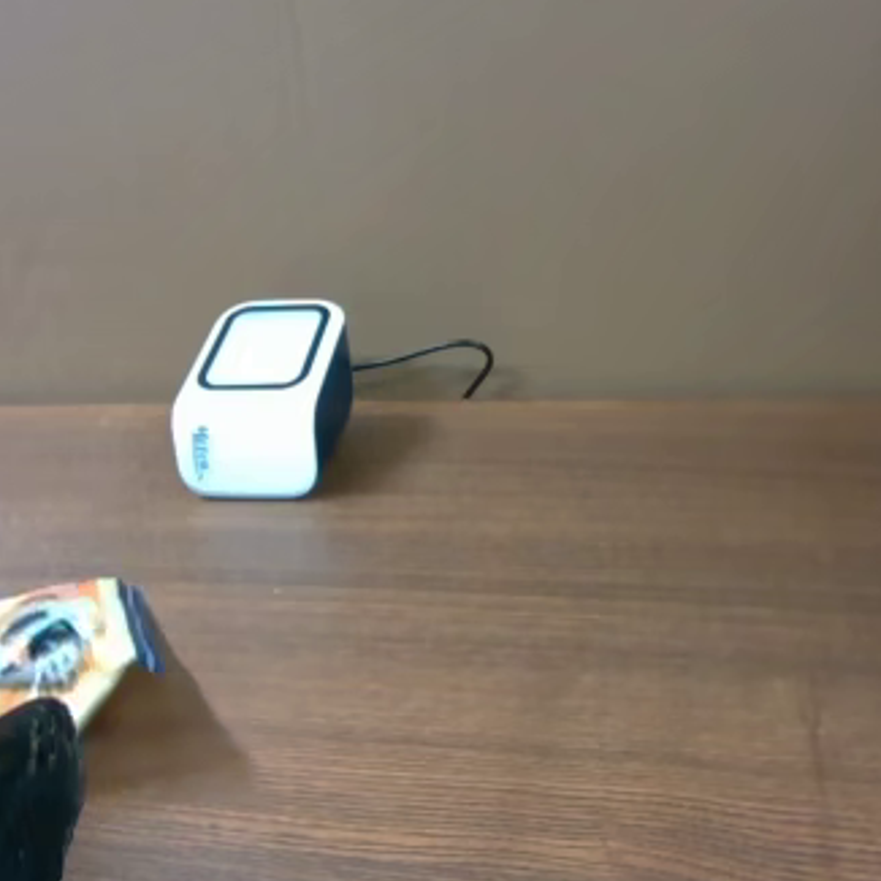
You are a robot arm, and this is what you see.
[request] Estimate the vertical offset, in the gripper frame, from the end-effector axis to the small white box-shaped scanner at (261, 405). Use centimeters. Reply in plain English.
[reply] In gripper coordinates, the vertical correction needed to align with the small white box-shaped scanner at (261, 405) is 13.3 centimeters down.
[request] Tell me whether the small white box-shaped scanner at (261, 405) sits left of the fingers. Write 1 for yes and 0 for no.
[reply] 1
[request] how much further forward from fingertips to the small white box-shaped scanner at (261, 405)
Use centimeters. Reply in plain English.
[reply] The small white box-shaped scanner at (261, 405) is 39.6 centimeters ahead.
